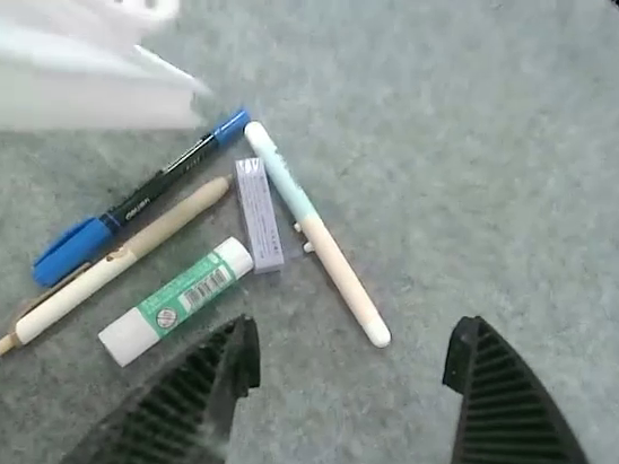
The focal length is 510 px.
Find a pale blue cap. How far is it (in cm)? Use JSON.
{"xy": [282, 175], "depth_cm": 28.0}
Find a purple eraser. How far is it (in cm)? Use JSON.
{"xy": [260, 216], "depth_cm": 27.1}
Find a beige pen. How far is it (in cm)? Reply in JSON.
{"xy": [76, 292], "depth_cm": 24.6}
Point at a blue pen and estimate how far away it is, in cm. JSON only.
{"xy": [129, 216], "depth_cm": 26.4}
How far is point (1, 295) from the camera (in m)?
0.245
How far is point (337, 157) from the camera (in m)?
0.302
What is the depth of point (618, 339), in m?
0.313
